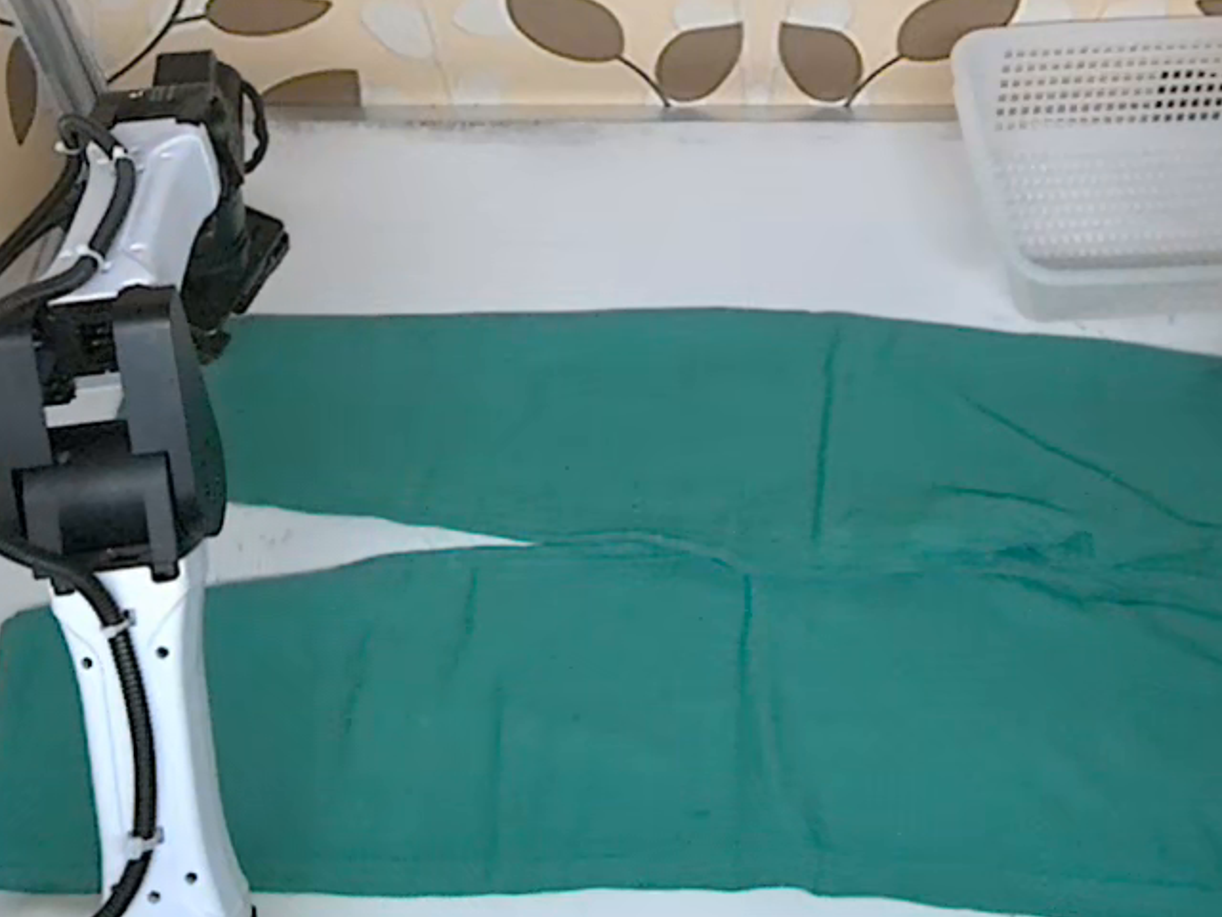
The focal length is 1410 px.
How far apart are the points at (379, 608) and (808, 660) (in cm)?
28.8
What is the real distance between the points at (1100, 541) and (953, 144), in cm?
32.4
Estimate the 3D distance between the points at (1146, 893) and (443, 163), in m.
0.77
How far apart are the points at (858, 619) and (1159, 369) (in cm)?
31.2
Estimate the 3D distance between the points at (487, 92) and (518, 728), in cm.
57.6
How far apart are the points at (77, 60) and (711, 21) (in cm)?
54.5
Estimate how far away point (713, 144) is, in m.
1.23
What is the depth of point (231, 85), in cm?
94.5
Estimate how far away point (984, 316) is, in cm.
109.6
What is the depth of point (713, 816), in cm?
85.6
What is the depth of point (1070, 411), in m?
1.03
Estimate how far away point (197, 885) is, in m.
0.66
